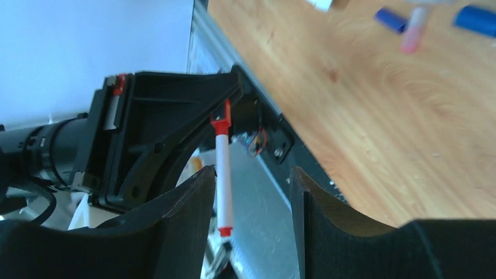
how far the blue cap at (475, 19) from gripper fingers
7.8 inches
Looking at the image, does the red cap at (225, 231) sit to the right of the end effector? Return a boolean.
false
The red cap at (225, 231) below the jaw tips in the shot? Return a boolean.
true
